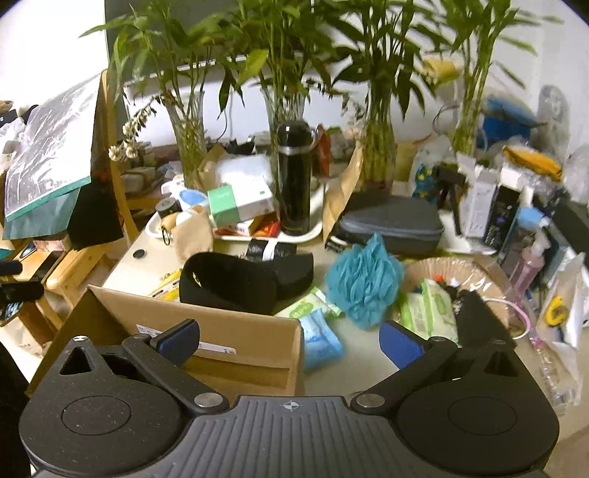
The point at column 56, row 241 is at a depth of 594 mm.
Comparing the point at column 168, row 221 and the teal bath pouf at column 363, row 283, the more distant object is the point at column 168, row 221.
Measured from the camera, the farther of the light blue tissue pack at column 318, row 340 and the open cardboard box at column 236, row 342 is the light blue tissue pack.
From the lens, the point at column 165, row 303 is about 253 mm away.
